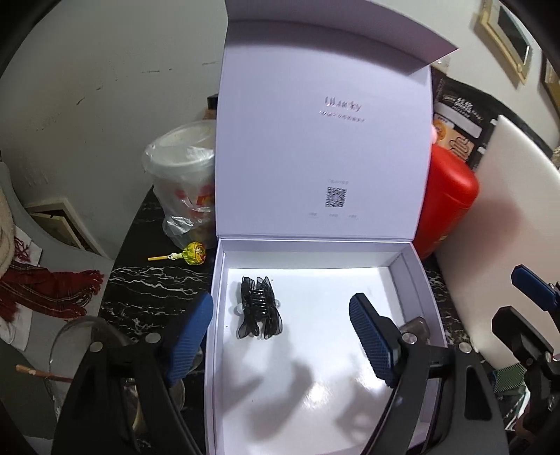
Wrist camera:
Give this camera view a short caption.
A robot gripper reaches toward an open box on a dark marbled table.
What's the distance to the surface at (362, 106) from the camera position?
164mm from the camera.
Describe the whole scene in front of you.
A large pale box sits on a dark marbled surface, holding a bundled black cable and a small dark object. Around it are a clear plastic container, a thin yellow item and a red container, with a patterned red cloth off to the left. Your black and blue gripper parts reach in from the lower edge and the right side.
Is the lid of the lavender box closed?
No, the lid is standing open.
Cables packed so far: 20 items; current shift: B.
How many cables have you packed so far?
I have packed 20 items so far.
